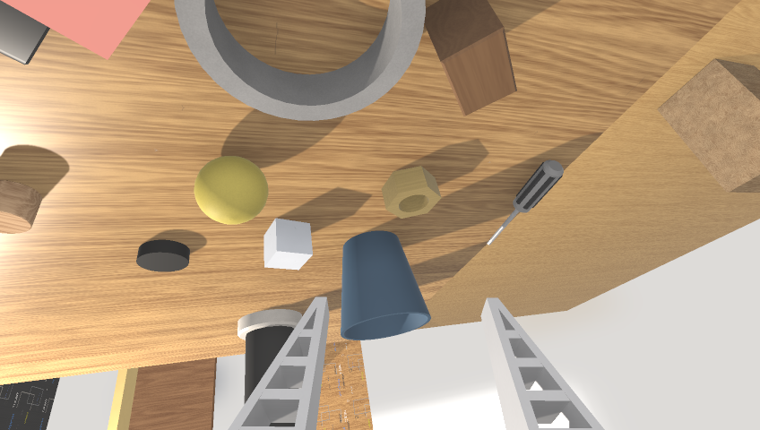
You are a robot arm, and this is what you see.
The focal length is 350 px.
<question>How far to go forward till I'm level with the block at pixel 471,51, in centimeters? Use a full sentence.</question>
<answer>In the pointing direction, the distance still to close between the jaws and the block at pixel 471,51 is 7.7 cm.</answer>
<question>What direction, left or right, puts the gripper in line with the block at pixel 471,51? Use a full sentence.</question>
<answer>The side of the gripper that the block at pixel 471,51 is on is the right.</answer>
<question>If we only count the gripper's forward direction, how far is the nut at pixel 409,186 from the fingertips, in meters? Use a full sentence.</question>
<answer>Counting only the direction the gripper points, the nut at pixel 409,186 is ahead of the jaw tips by 0.136 m.</answer>
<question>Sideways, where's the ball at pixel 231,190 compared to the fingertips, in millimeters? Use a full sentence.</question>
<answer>The left-right offset of the ball at pixel 231,190 with respect to the end effector is 94 mm to the left.</answer>
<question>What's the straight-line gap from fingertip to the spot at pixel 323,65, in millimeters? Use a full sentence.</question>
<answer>Right now, the spot at pixel 323,65 is 129 mm from the gripper tips.</answer>
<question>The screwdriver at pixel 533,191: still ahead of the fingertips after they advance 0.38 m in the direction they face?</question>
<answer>no</answer>
